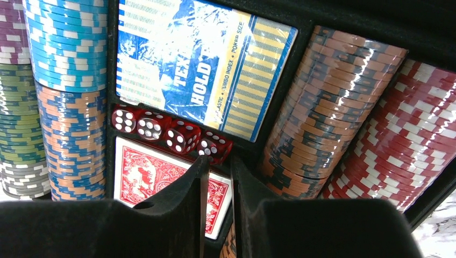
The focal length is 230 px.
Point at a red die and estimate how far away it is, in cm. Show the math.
Position in the image: (183, 134)
Edges: (166, 131), (197, 143)
Apparent size = sqrt((197 - 166)^2 + (143 - 131)^2) = 33 px
Physical size: about 2.1 cm
Distance from the camera = focal length * physical size / apparent size = 230 * 2.1 / 33 = 14.6 cm
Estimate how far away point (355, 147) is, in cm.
12.4
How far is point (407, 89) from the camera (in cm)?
10.0
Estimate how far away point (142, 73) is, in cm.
13.3
